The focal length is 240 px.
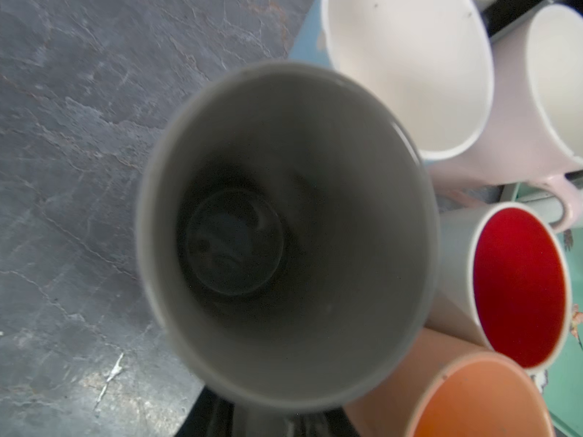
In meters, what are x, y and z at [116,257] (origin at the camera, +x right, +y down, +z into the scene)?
(-0.105, 0.022, 0.136)

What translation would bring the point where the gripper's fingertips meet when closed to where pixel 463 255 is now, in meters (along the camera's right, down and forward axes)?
(0.096, -0.035, 0.039)

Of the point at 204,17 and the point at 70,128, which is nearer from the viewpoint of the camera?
the point at 70,128

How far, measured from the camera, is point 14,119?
0.123 m

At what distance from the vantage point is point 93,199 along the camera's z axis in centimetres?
13.5

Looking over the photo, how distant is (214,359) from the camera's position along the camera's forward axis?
0.046 metres

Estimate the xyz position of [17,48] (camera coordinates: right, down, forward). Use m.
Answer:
(-0.159, -0.093, 0.128)

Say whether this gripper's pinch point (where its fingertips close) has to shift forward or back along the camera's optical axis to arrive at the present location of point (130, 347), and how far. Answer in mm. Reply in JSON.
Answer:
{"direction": "forward", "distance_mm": 41}

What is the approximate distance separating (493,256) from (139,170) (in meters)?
0.241

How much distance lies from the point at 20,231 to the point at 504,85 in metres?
0.263

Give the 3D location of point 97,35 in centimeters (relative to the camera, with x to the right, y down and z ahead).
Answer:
(-12.4, -10.9, 14.5)

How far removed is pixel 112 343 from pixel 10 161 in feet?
0.364

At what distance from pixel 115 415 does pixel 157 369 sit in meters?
0.029

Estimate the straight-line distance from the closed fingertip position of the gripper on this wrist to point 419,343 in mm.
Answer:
72

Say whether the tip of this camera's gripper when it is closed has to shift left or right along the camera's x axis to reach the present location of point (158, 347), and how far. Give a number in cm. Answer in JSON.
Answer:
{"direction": "left", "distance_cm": 7.0}

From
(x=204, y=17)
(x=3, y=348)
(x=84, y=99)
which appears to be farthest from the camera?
(x=204, y=17)

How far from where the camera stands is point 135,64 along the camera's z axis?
0.152 meters

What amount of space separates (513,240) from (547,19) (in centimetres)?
11.3

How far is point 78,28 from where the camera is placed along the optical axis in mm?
141

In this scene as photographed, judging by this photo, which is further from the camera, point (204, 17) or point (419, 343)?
point (204, 17)

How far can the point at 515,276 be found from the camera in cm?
17.3

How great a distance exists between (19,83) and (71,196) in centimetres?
6.7

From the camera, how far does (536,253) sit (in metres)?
0.163

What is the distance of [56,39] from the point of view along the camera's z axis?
0.446 feet

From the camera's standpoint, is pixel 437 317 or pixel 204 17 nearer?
pixel 437 317

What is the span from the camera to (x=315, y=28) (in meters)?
0.085

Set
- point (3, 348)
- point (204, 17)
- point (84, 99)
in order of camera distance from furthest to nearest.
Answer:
point (204, 17)
point (84, 99)
point (3, 348)
